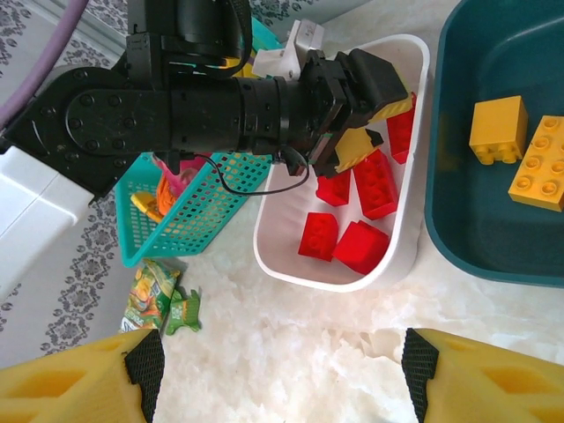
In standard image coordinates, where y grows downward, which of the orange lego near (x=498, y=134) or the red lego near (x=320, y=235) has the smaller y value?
the orange lego
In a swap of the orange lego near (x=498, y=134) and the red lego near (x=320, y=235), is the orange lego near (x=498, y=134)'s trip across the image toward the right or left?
left
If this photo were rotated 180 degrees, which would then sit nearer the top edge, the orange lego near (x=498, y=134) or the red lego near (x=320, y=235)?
the red lego
